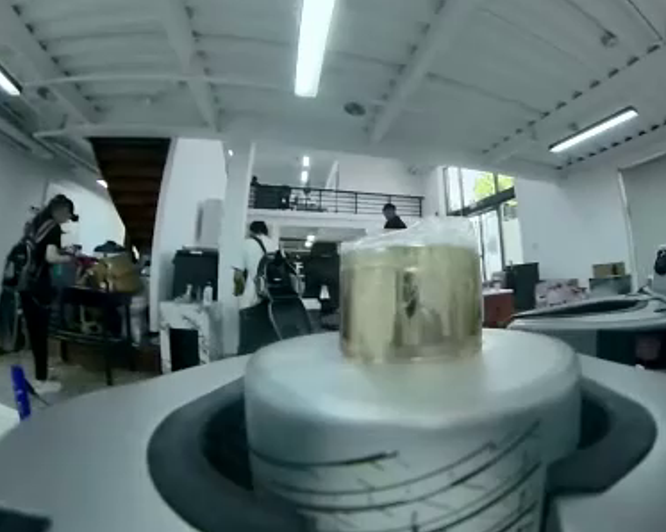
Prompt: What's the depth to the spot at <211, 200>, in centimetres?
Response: ~439.3 cm

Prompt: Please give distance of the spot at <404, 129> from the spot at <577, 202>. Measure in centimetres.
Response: ~414.4 cm

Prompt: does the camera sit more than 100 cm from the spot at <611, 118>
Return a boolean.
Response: True

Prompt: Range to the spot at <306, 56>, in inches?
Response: ~67.4 in

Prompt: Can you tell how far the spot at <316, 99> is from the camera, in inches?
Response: ~106.3 in

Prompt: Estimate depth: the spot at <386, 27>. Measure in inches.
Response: ~62.9 in

